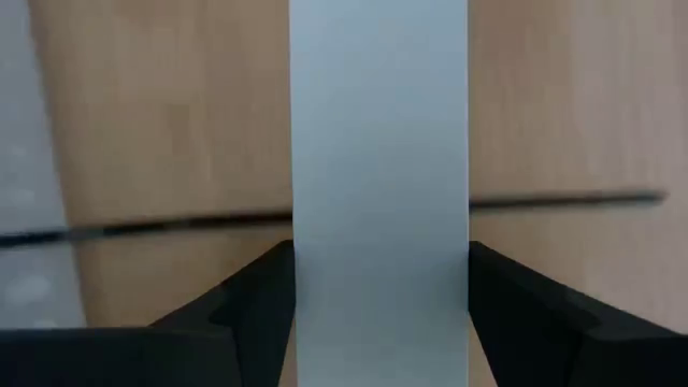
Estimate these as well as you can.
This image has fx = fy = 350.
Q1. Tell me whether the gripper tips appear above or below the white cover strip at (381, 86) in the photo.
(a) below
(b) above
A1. (a)

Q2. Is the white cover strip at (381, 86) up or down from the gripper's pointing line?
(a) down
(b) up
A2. (b)

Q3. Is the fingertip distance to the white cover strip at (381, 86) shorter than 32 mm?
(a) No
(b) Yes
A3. (a)

